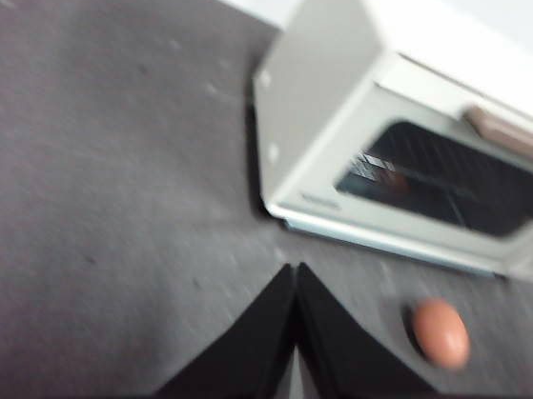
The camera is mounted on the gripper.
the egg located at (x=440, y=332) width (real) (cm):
4.5
